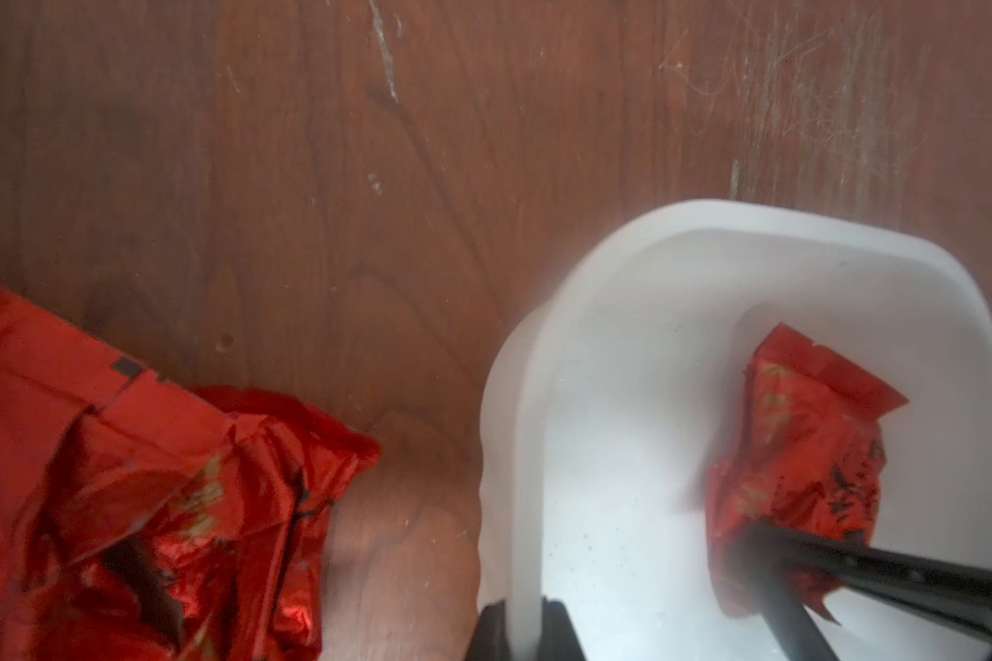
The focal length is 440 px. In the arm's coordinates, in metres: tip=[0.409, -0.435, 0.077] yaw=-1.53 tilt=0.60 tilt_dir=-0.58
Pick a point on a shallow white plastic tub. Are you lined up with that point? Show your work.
Shallow white plastic tub: at (612, 391)
Spot straight below the gripper: (463, 529)
Gap right in the picture ≈ 0.053 m
Gap up in the picture ≈ 0.042 m
Picture right, in the arm's axes = (cos(yaw), sin(yaw)) = (cos(-1.53), sin(-1.53)) = (0.041, -0.999)
Picture up, in the arm's axes = (-sin(yaw), cos(yaw)) = (0.999, 0.041)
Move = gap right × picture right + gap up × picture up = 0.053 × (0.041, -0.999) + 0.042 × (0.999, 0.041) = (0.044, -0.051) m
Target = tip + move = (0.409, -0.435) + (0.044, -0.051) = (0.453, -0.486) m
Distance to move = √(0.044² + (-0.051)²) = 0.067 m
Lined up (within 0.02 m)? 0.067 ≥ 0.02, so no
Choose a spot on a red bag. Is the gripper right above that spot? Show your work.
Red bag: at (800, 471)
Spot straight below the gripper: (463, 529)
Gap right in the picture ≈ 0.112 m
Gap up in the picture ≈ 0.015 m
Picture right, in the arm's axes = (cos(yaw), sin(yaw)) = (cos(-1.53), sin(-1.53)) = (0.041, -0.999)
Picture up, in the arm's axes = (-sin(yaw), cos(yaw)) = (0.999, 0.041)
Move = gap right × picture right + gap up × picture up = 0.112 × (0.041, -0.999) + 0.015 × (0.999, 0.041) = (0.020, -0.111) m
Target = tip + move = (0.409, -0.435) + (0.020, -0.111) = (0.429, -0.546) m
Distance to move = √(0.020² + (-0.111)²) = 0.113 m
Lined up (within 0.02 m)? 0.113 ≥ 0.02, so no
